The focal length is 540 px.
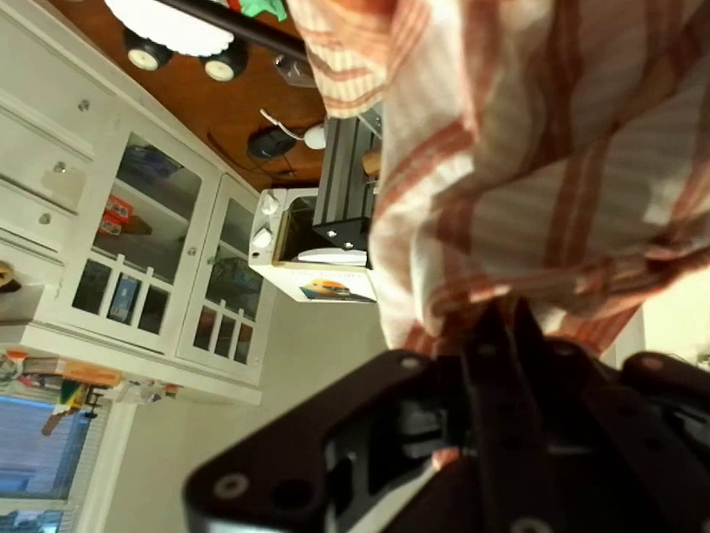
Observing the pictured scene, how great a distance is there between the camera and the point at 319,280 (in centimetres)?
110.1

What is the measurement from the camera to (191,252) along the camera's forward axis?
241.0cm

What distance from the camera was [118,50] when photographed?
857 millimetres

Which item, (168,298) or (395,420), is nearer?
(395,420)

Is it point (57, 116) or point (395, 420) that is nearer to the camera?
point (395, 420)

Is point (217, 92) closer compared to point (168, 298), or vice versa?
point (217, 92)

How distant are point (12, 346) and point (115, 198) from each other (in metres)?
0.650

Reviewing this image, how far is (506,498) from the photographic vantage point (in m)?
0.072

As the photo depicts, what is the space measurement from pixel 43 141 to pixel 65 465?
132.5 centimetres

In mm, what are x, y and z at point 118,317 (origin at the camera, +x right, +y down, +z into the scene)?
(-865, 187, 2063)

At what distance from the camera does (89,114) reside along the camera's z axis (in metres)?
2.029

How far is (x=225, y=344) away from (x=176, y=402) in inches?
18.71

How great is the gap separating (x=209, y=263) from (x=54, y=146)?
803 millimetres

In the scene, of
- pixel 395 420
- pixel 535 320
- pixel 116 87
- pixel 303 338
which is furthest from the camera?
pixel 303 338

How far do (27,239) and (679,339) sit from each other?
14.292 feet

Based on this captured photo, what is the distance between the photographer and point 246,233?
9.022 feet

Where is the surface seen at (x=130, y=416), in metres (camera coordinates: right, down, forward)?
(-1.023, 0.687, 2.564)

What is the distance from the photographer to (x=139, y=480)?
2536 millimetres

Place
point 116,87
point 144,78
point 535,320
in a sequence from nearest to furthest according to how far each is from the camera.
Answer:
1. point 535,320
2. point 144,78
3. point 116,87

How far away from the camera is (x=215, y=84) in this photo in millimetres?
884

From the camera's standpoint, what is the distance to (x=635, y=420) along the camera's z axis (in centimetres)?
9.1

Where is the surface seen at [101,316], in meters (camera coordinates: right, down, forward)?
(-0.899, 0.178, 2.003)

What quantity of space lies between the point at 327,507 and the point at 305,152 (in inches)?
38.70
